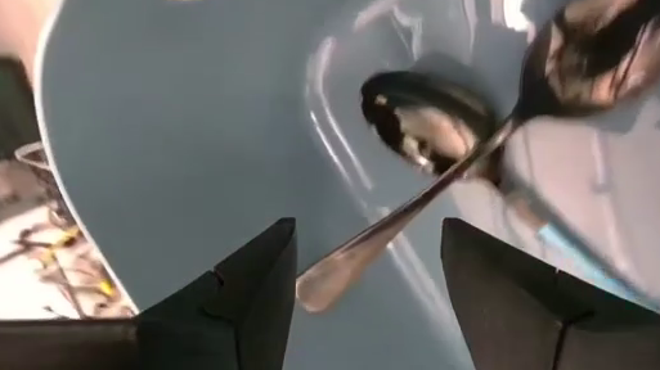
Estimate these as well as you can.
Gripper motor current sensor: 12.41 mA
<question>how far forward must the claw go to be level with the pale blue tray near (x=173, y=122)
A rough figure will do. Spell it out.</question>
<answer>Four centimetres.</answer>
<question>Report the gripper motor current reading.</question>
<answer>12.41 mA</answer>
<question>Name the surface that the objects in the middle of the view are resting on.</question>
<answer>A glossy blue-grey tray or plate</answer>
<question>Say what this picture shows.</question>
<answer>Two spoons lie crossed on a shiny blue-grey surface, with dark gripper fingers in the foreground.</answer>
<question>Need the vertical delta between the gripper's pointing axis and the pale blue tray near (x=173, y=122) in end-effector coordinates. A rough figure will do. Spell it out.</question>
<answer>Up two centimetres.</answer>
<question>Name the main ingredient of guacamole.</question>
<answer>Avocado</answer>
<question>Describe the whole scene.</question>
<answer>Two dark, shiny metal spoons lie across each other on a glossy blue-grey surface with a pale rim, and one has a light blue part on its handle. Two black gripper fingers reach in from the bottom of the view. Blurry clutter with some yellow bits is visible at the left edge.</answer>
